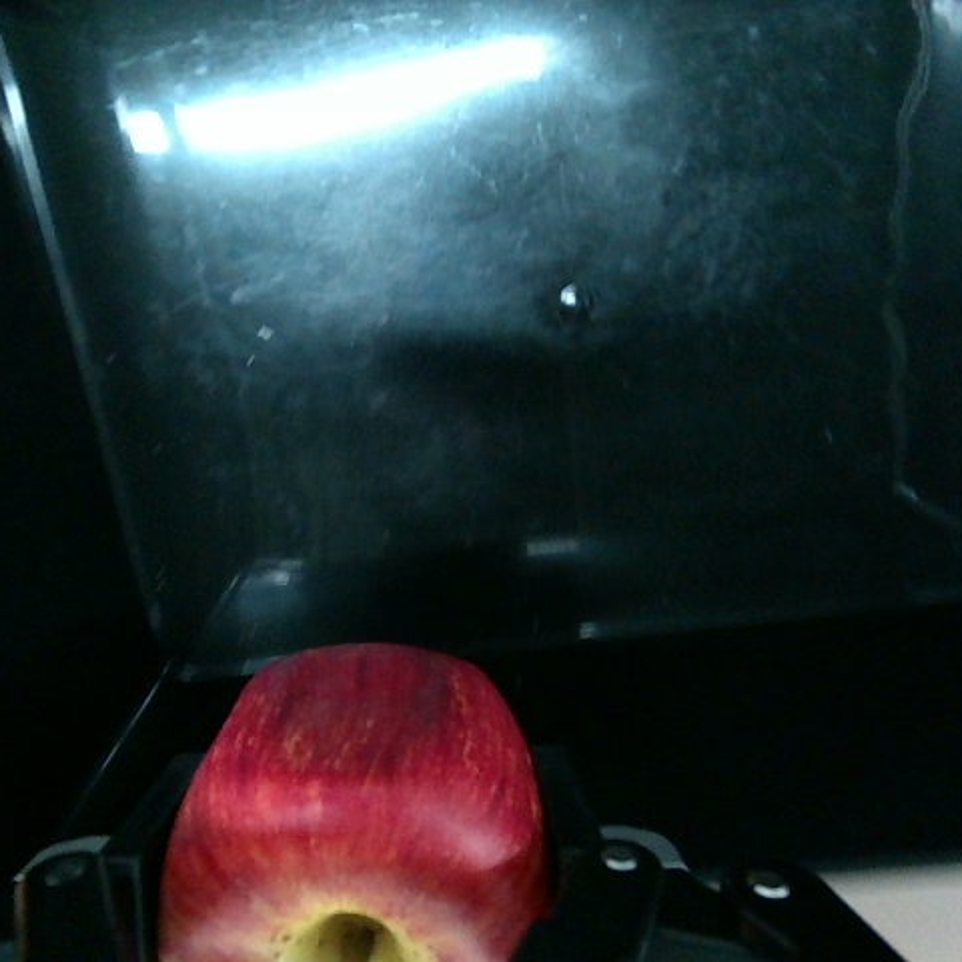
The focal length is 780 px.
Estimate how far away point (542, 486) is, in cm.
24.5
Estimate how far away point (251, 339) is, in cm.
23.3
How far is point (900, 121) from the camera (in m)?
0.208
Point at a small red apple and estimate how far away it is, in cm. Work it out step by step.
Pixel: (355, 784)
Endpoints: (183, 802), (540, 802)
Apparent size = 540 - 183 = 357 px
Real size ≈ 5.6 cm
Depth = focal length * real size / apparent size = 780 * 5.6 / 357 = 12.2 cm
